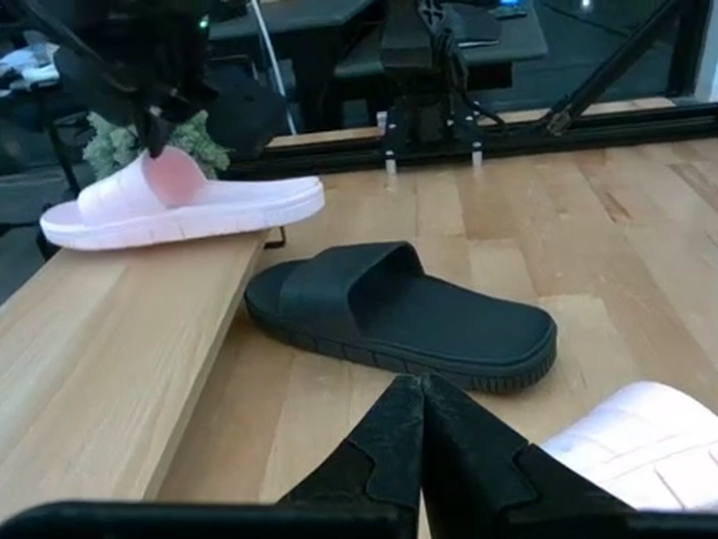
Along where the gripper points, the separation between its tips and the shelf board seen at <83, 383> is 0.208m.
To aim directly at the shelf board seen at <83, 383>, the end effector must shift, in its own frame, down.
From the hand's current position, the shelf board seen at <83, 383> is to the left.
